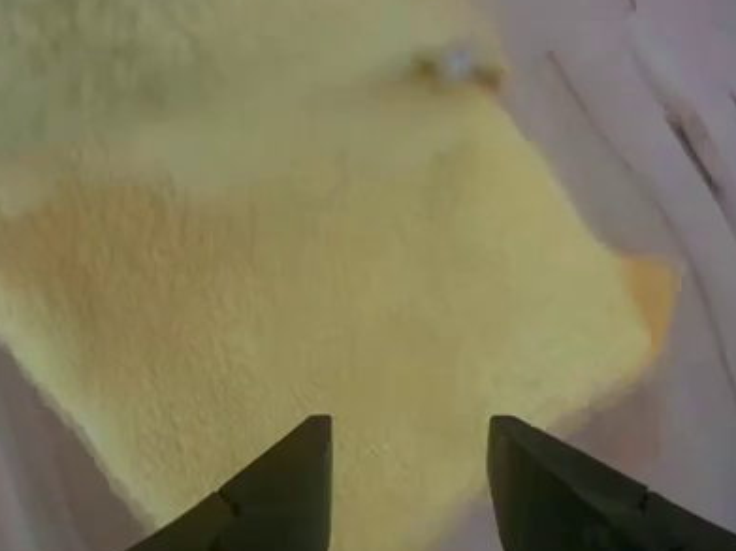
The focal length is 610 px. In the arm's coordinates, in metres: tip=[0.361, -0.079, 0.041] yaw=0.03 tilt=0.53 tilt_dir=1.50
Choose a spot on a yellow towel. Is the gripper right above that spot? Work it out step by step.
Yellow towel: pixel (226, 194)
Going straight down, the gripper lands at: (381, 435)
Offset right in the picture ≈ -0.042 m
Offset up in the picture ≈ 0.065 m
Picture right, in the arm's axes = (cos(yaw), sin(yaw)) = (cos(0.03), sin(0.03)) = (1.000, 0.030)
Picture up, in the arm's axes = (-sin(yaw), cos(yaw)) = (-0.030, 1.000)
Move = offset right × picture right + offset up × picture up = -0.042 × (1.000, 0.030) + 0.065 × (-0.030, 1.000) = (-0.044, 0.064) m
New position = tip + move = (0.361, -0.079) + (-0.044, 0.064) = (0.317, -0.015) m
Distance to move = √((-0.044)² + 0.064²) = 0.078 m
Lined up (within 0.02 m)? 0.078 ≥ 0.02, so no
